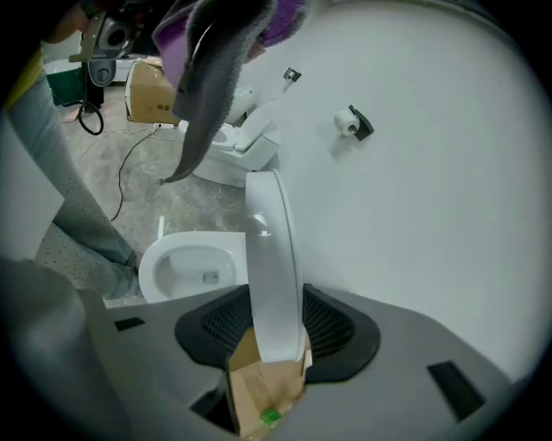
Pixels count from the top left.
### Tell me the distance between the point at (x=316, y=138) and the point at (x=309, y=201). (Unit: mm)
449 mm

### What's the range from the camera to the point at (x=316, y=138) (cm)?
78.0 cm

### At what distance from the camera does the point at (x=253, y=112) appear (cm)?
89.1 cm

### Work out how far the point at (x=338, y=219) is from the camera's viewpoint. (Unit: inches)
25.9 in

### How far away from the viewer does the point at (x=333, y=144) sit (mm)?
684 mm

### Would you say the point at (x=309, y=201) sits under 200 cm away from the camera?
yes

